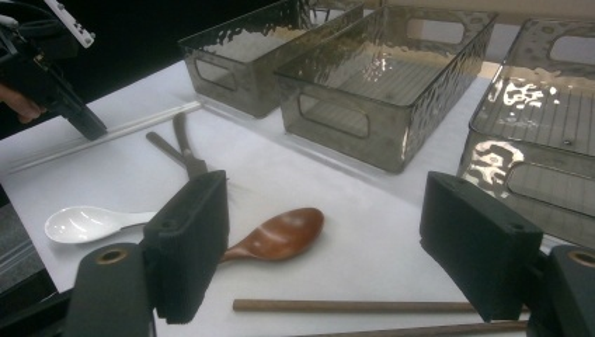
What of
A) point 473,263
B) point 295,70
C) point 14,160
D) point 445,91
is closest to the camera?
point 473,263

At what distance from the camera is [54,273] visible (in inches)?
10.07

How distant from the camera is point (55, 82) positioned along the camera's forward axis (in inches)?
13.51

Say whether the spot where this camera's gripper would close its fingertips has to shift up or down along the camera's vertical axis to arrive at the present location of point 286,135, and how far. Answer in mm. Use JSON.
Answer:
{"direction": "up", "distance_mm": 46}

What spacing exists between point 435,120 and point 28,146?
517 millimetres

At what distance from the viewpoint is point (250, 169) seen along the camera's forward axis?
328 millimetres

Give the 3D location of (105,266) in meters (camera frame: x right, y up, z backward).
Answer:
(-0.037, -0.019, -0.059)

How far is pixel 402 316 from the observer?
20.1 centimetres

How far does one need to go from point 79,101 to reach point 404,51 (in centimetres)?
45.9

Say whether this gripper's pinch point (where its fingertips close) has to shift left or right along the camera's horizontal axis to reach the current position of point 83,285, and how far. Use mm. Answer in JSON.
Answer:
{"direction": "left", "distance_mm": 47}

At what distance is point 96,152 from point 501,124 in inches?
19.09

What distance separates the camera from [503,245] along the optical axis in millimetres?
66

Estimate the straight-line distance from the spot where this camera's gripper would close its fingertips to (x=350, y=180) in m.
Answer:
0.19

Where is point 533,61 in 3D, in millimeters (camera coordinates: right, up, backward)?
(298, 135, -381)

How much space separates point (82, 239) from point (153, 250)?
25.9 cm

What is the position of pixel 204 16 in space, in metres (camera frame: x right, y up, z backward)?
(-0.233, 0.381, -0.760)

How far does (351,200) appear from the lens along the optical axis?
280mm

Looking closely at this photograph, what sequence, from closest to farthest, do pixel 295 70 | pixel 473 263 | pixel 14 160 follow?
pixel 473 263
pixel 295 70
pixel 14 160

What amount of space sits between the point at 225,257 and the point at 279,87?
182mm

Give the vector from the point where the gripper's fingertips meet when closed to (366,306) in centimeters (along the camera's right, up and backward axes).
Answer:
(3.8, -8.7, -9.3)

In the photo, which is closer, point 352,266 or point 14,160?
point 352,266

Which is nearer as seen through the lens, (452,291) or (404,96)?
(452,291)

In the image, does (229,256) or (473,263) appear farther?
(229,256)

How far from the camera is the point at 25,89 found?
0.31 m

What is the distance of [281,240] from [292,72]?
0.20 meters

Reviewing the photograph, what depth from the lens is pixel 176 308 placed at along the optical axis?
0.07 m

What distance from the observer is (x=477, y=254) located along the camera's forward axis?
2.90 inches
